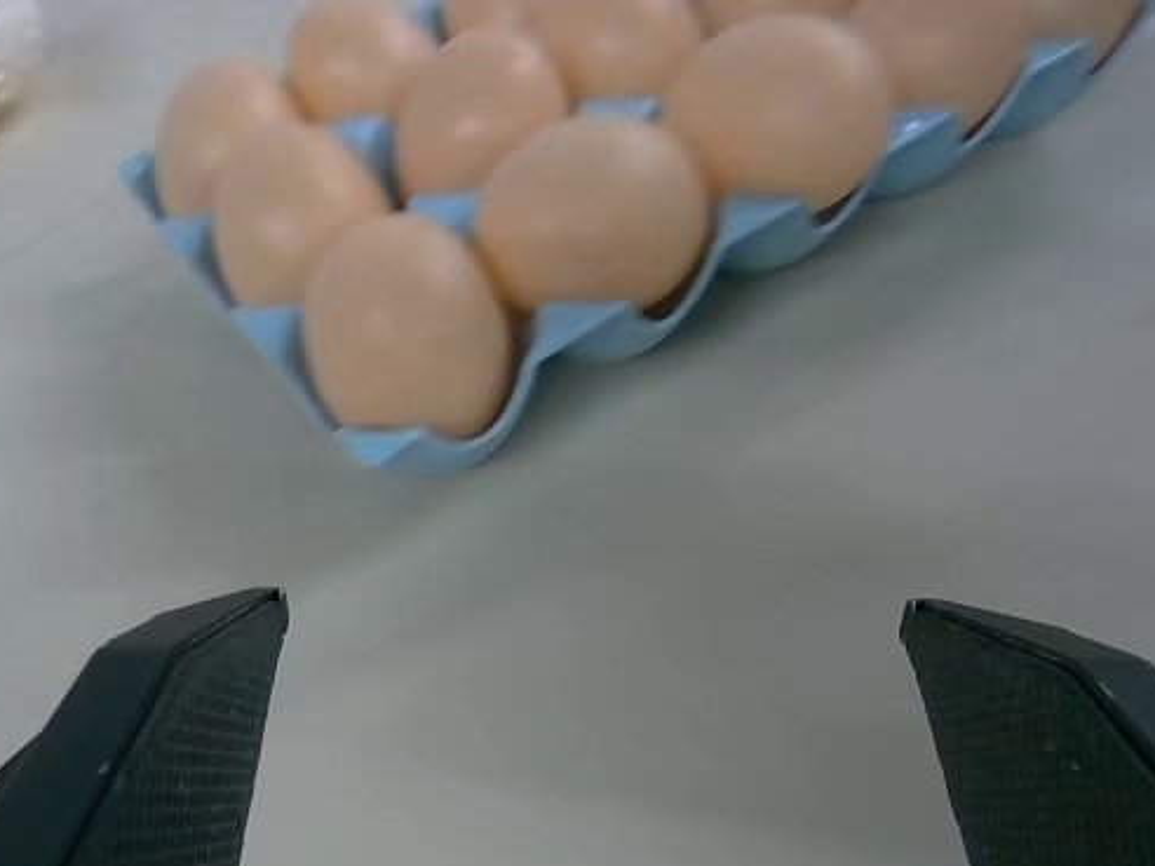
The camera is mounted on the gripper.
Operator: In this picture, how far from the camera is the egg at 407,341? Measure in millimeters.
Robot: Close to 181 millimeters.
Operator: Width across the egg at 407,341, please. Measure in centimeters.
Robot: It's about 4.4 centimeters across.
